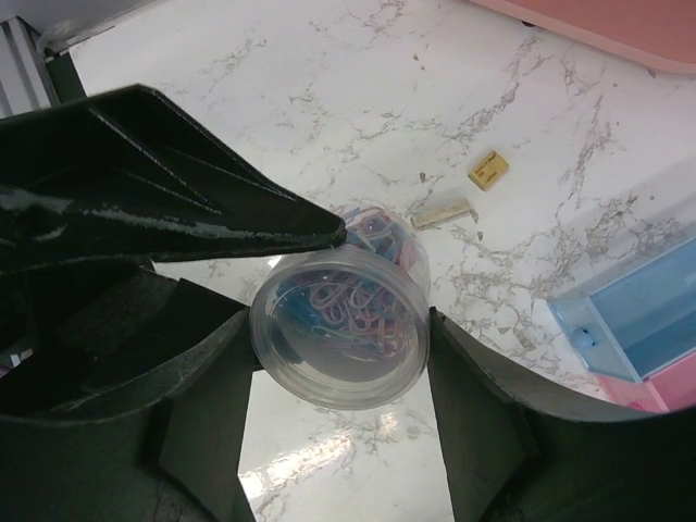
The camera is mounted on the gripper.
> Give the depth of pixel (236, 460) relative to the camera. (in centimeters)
~12.0 cm
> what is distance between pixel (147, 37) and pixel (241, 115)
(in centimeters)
~13.9 cm
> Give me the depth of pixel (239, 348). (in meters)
~0.123 m
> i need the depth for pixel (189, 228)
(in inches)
~4.3 in
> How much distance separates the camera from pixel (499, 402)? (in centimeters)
~7.7 cm
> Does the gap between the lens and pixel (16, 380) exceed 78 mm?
yes
